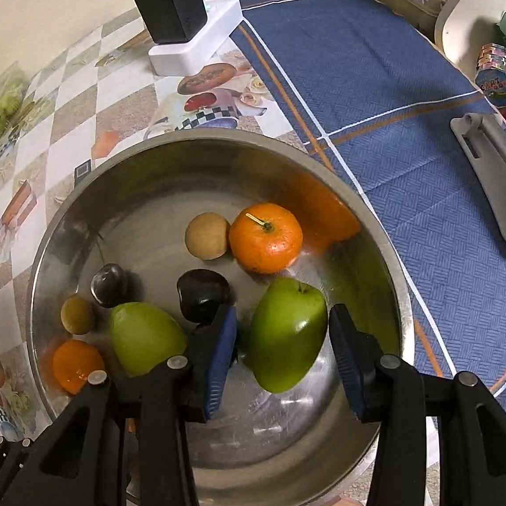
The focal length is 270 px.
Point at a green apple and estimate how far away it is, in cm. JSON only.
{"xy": [286, 332], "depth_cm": 10.2}
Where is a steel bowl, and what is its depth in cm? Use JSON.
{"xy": [237, 142], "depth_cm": 14.2}
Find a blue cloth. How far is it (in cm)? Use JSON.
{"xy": [370, 71], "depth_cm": 19.4}
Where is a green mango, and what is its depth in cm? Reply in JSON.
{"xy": [146, 343], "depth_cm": 11.0}
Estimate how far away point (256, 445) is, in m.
0.127
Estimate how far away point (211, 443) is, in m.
0.128
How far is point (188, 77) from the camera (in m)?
0.202
